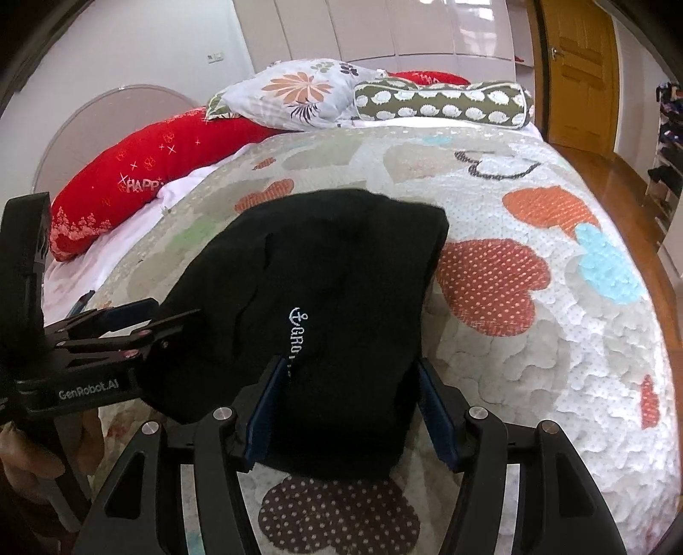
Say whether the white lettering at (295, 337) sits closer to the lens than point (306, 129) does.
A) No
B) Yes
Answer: B) Yes
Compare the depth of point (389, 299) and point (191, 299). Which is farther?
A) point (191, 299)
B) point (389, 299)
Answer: A) point (191, 299)
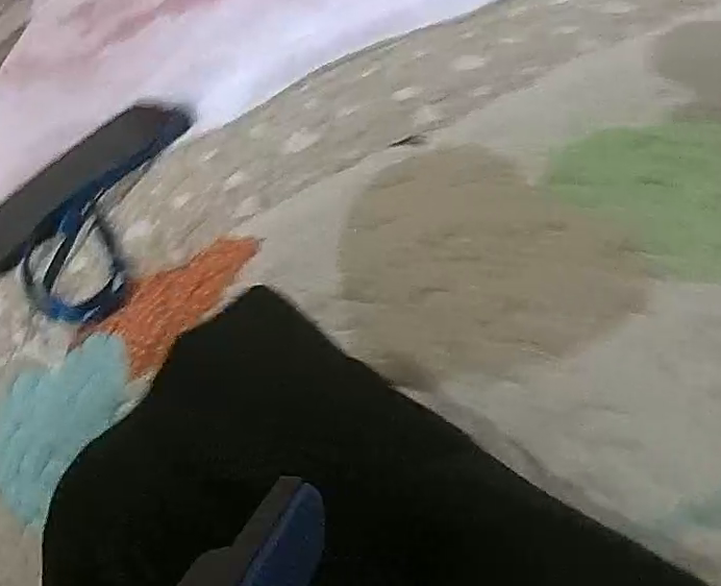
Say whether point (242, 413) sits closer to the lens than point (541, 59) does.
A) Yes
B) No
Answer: A) Yes
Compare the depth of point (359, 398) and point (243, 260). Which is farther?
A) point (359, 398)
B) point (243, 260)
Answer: B) point (243, 260)
